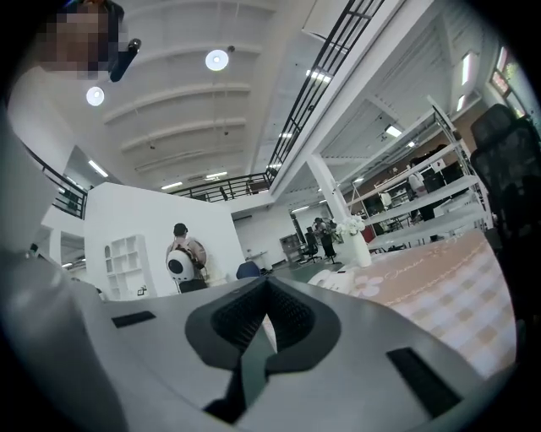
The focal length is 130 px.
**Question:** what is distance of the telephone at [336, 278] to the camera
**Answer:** Around 1.4 feet.

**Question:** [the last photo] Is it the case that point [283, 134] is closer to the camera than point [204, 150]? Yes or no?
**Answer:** Yes.

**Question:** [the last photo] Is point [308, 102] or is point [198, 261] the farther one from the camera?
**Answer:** Point [308, 102] is further away.

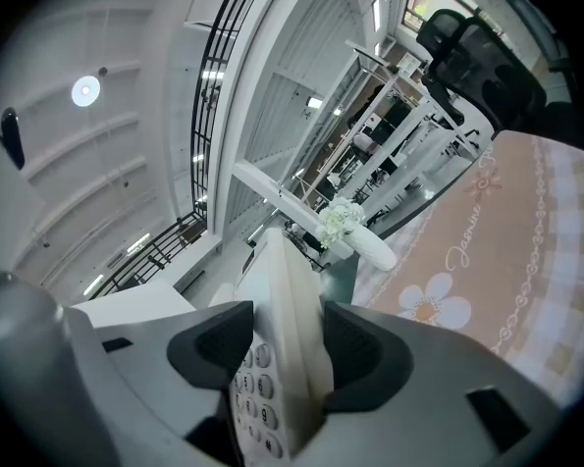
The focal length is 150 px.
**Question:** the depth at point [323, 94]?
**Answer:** The camera is 8.5 feet from point [323, 94].

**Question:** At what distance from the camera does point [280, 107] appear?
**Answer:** It's roughly 7.5 feet from the lens.

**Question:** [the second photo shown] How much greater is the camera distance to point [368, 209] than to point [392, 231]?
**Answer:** My estimate is 0.8 feet.

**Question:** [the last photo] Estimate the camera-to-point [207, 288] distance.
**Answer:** Depth: 13.2 feet.

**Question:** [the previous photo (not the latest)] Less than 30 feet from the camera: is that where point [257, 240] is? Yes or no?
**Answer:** Yes.

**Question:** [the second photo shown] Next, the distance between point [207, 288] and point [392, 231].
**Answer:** Around 15.9 feet.

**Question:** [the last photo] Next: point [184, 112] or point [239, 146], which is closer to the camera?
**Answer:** Point [239, 146] sits closer.

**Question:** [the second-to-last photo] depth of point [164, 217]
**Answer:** Approximately 7.1 feet.

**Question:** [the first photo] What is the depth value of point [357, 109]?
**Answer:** 5.4 feet.

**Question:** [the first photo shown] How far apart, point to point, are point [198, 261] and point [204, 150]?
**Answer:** ~20.1 feet

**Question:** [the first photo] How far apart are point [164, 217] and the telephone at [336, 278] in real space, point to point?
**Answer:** Straight line: 9.7 feet.

